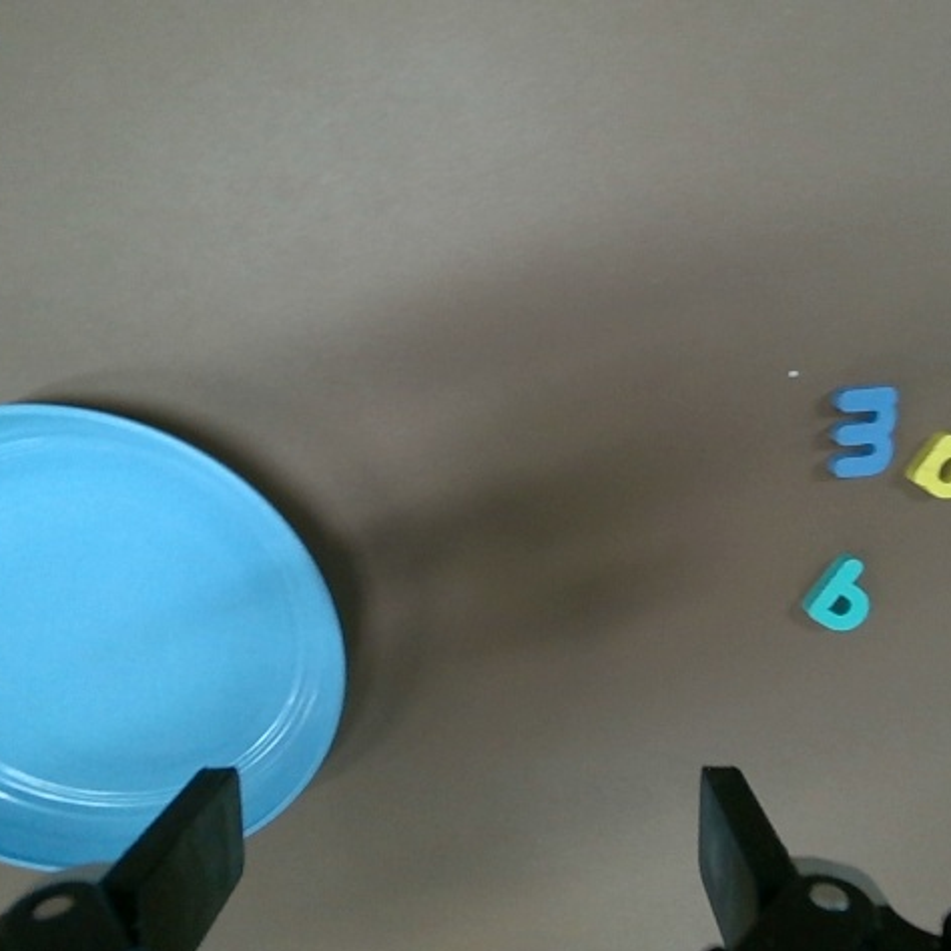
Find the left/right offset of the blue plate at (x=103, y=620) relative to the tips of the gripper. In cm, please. Left: 15.4 cm
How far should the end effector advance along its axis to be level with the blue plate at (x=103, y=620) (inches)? 5.4 in
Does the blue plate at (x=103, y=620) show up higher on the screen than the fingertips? Yes
